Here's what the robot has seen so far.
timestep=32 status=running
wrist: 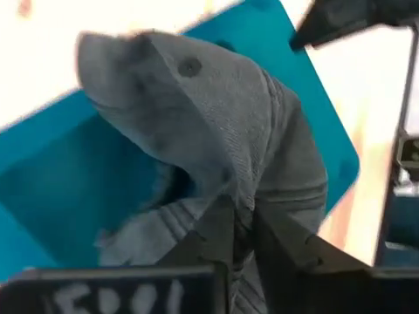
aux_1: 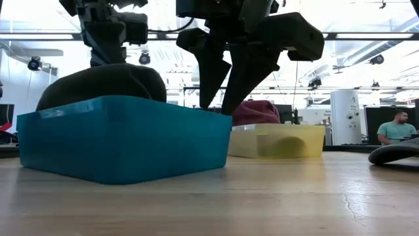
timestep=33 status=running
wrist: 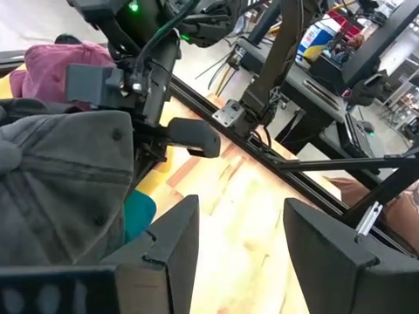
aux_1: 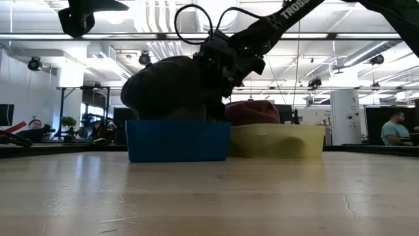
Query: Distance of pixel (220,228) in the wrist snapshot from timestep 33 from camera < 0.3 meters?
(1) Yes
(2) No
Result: (2)
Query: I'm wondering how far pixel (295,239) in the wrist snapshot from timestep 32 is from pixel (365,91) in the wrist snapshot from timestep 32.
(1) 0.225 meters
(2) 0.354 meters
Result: (2)
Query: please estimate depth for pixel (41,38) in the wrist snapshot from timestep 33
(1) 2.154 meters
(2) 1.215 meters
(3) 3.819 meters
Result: (1)
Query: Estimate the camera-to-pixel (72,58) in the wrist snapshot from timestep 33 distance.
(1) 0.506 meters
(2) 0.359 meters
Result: (2)
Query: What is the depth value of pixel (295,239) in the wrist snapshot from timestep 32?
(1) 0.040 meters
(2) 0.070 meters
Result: (2)
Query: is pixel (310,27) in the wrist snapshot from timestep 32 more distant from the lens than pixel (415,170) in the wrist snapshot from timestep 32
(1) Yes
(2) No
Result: (2)
